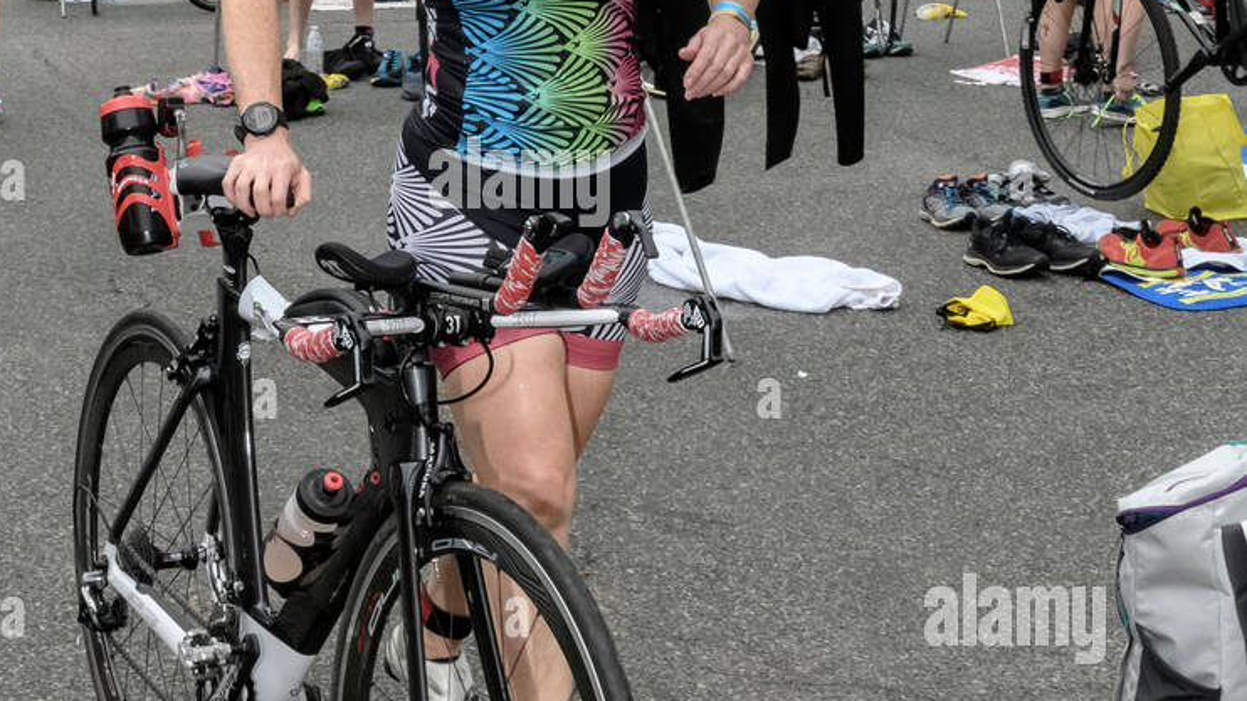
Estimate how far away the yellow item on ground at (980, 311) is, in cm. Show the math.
Opposite edges: (937, 310), (1011, 310)
True span ~ 23.6 cm
Span in pixels = 1011 - 937 = 74 px
Focal length ~ 2410 px
Distance = focal length * true span / span in pixels = 2410 * 23.6 / 74 = 768.6 cm
